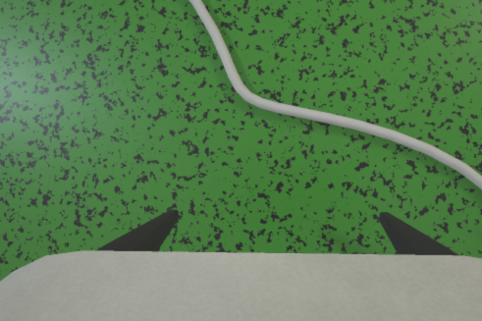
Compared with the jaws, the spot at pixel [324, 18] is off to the right.
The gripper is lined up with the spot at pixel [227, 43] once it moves 1.3 in left and 3.0 in up.
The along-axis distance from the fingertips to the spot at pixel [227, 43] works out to 3.1 in.
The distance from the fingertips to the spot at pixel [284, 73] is 3.6 in.
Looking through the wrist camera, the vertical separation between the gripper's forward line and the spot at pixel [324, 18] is 3.6 in up.
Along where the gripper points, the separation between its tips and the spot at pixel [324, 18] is 3.2 in.
